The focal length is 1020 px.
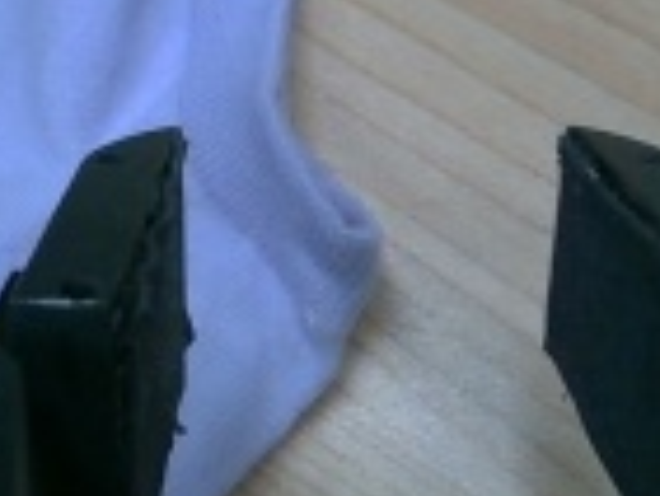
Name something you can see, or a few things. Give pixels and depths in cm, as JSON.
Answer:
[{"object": "cuff", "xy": [287, 217], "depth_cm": 14.0}]

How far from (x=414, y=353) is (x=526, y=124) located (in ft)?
0.127

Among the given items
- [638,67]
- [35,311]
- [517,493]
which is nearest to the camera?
[35,311]

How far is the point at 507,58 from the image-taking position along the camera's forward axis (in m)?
0.155

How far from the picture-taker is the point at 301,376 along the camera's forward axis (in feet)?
0.442

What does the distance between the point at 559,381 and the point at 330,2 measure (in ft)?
0.231

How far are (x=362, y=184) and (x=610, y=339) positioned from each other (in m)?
0.064

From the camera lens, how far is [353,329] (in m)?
0.141

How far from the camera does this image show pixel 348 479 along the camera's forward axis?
0.134 m

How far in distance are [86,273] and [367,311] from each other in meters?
0.072

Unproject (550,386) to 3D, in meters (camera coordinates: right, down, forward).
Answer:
(0.028, 0.017, 0.135)

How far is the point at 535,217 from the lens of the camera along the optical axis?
0.145m

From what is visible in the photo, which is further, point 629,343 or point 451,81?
point 451,81

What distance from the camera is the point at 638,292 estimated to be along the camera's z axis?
85mm

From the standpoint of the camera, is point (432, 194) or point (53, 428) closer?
point (53, 428)

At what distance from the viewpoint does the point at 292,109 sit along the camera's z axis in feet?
0.513

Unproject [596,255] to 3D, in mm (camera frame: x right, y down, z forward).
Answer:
(24, 0, 93)

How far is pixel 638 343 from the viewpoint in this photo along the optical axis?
8.6 centimetres
